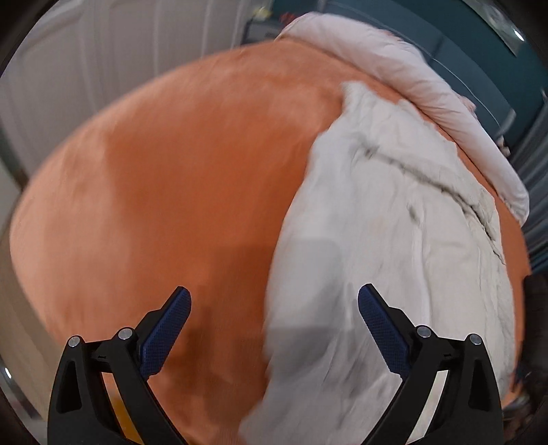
Question: Distance of the rolled pale pink duvet @ 394,68 from the lens?
Answer: Estimated at 56.6 cm.

Question: At what distance from the camera does the large cream padded garment @ 394,223 appear?
Answer: About 17.1 cm.

Question: Estimate how far from the lens the orange bed cover @ 171,171 is.
Answer: About 17.7 cm from the camera.

Question: Which has the lower depth value, the spot at 211,150 or the spot at 375,333?
Answer: The closer one is the spot at 375,333.

Question: What is the distance between the camera and the spot at 336,55?
Answer: I'd estimate 63.9 cm.

Question: camera distance: the spot at 169,384 less than the spot at 374,99?
Answer: yes

